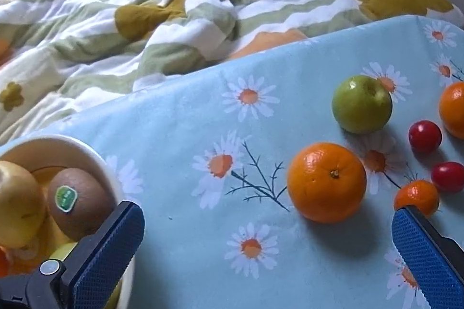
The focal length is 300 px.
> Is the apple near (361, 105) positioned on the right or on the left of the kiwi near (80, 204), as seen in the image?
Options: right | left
right
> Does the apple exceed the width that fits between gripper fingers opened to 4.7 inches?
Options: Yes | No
No
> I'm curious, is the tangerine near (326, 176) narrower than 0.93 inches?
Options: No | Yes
No
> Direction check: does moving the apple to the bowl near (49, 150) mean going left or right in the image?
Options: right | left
left
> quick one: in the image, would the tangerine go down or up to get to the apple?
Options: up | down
up
